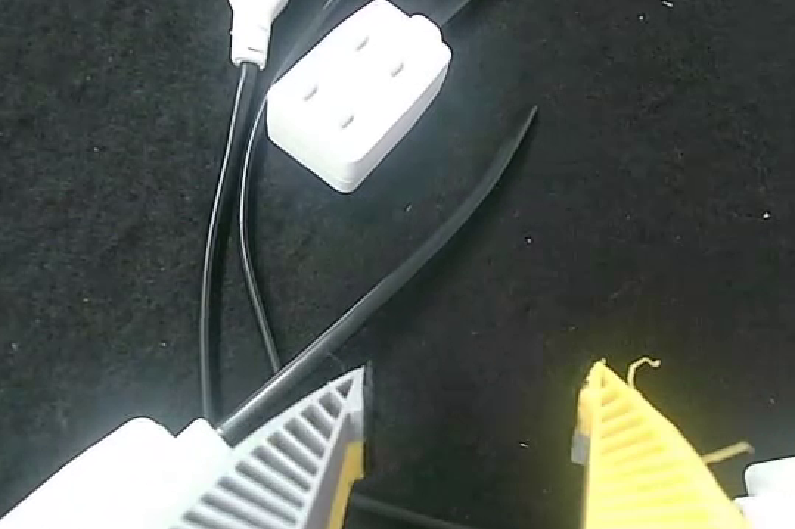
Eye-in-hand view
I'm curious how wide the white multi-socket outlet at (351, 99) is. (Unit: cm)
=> 3.1 centimeters
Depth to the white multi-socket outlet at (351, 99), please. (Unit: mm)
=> 171 millimeters
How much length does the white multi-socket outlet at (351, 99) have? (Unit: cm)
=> 5.4 centimeters
